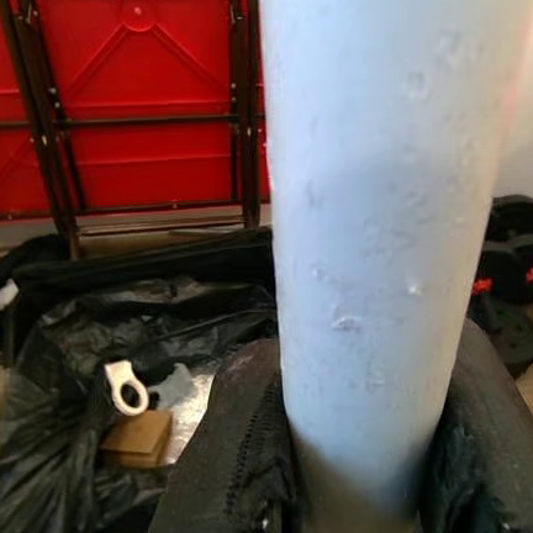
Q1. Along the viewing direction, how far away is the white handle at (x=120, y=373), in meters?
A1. Roughly 0.791 meters.

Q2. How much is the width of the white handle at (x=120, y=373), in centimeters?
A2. Around 4.7 centimeters across.

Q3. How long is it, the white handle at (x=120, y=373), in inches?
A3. It's 3.5 inches long.

